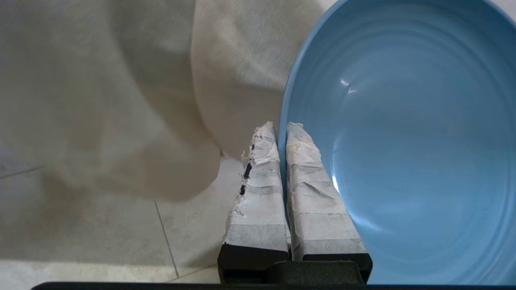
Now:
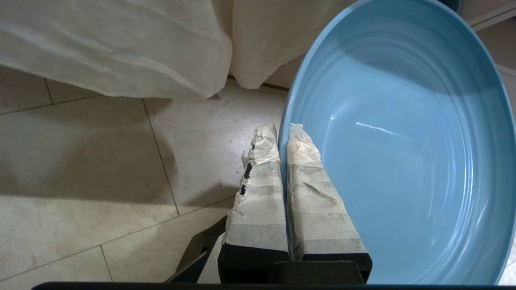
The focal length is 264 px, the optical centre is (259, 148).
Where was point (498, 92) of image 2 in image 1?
out of view
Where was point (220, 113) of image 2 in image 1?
[224, 168]
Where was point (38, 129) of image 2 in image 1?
[35, 192]
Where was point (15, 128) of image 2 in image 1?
[13, 192]
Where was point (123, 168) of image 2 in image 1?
[121, 229]
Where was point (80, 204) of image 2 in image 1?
[76, 266]
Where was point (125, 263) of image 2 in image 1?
out of view
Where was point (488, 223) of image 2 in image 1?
out of view
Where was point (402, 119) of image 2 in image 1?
out of view
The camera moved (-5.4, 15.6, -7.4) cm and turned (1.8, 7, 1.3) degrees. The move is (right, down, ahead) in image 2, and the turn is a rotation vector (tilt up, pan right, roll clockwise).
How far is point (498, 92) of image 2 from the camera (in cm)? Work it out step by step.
In image 1: out of view, so can't triangulate
Depth ≈ 17.6 cm
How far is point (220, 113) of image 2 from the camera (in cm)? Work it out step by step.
In image 1: (224, 168)
Lens distortion: small
With the camera's turn undone = (224, 168) rotated by (-1.8, -7, -1.3) degrees = (191, 178)
Parallax in y = 178 − 113 = 65 px
Pixels from centre = 178 − 148 = 30 px
Depth = (focal length × move down − pixels from centre × move ahead) ÷ parallax = (264 × 15.6 − 30 × (-7.4)) ÷ 65 = (4118.4 − (-222)) ÷ 65 = 4340.4 ÷ 65 = 66.8 cm
